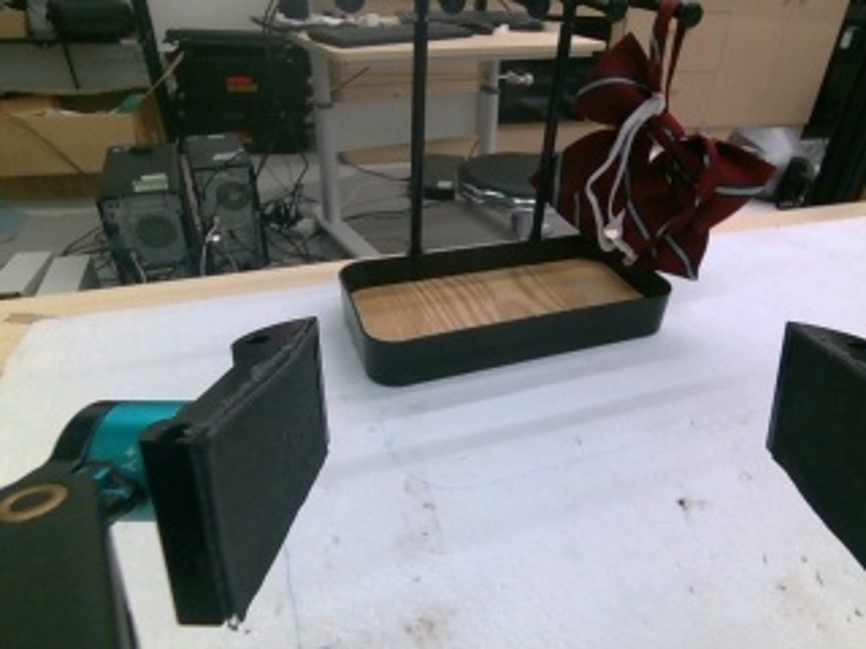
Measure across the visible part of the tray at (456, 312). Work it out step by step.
Physical size: about 20.6 cm
Edge pixels: (351, 327), (670, 288)
Size in pixels = sqrt((670 - 351)^2 + (327 - 288)^2) = 321 px
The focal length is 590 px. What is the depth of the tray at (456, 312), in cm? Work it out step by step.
Distance = focal length * physical size / size in pixels = 590 * 20.6 / 321 = 37.9 cm
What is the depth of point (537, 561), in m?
0.24
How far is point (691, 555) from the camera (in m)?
0.25
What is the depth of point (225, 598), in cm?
7.1
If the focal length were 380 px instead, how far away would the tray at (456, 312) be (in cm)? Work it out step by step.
Distance = focal length * physical size / size in pixels = 380 * 20.6 / 321 = 24.4 cm
